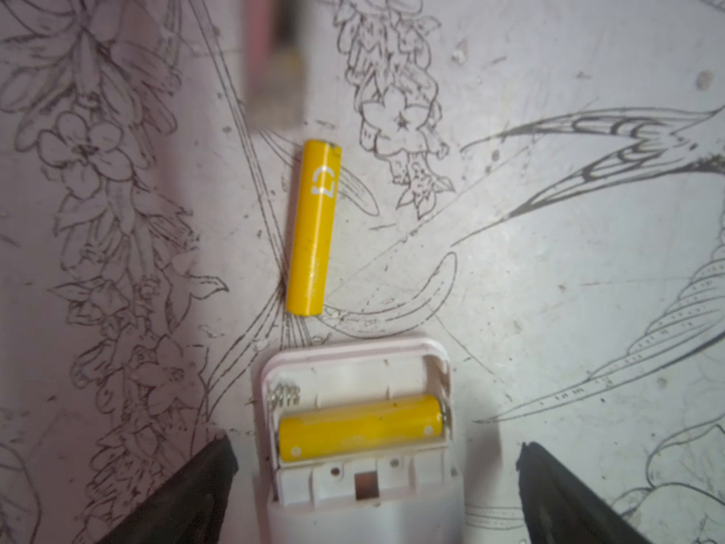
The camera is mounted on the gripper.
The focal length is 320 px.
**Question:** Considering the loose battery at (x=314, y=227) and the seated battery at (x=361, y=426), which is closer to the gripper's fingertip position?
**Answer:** the seated battery

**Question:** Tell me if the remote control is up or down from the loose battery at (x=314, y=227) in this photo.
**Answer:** down

